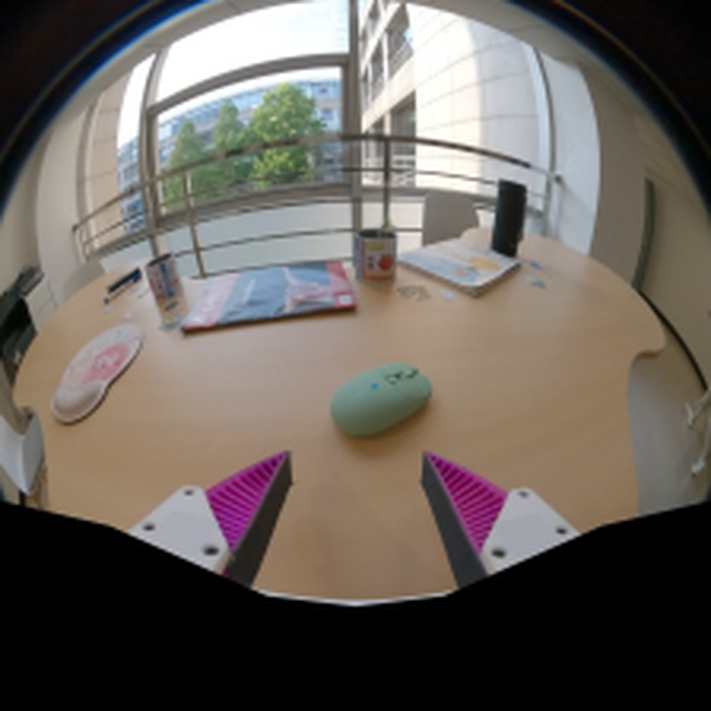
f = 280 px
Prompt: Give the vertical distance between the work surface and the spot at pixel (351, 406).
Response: Its height is 26 millimeters.

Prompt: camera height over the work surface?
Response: It's 209 millimeters up.

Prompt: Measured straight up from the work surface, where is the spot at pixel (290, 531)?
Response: Its height is 0 millimeters.

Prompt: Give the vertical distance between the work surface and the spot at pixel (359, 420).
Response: It's 20 millimeters up.

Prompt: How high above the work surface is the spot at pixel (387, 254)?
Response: Its height is 56 millimeters.

